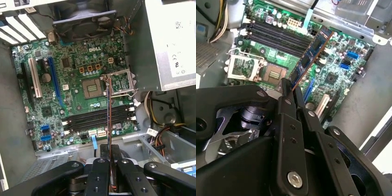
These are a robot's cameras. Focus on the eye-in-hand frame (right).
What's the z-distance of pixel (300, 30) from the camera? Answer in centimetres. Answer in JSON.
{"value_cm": 32.6}
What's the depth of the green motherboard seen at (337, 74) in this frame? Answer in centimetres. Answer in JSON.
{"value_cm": 37.5}
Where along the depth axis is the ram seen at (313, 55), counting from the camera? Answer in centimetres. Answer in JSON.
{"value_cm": 15.2}
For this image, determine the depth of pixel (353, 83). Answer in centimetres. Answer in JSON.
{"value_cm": 38.9}
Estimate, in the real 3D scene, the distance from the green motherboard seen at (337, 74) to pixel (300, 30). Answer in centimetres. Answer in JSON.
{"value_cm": 11.7}
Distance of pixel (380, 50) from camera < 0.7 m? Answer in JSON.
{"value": true}
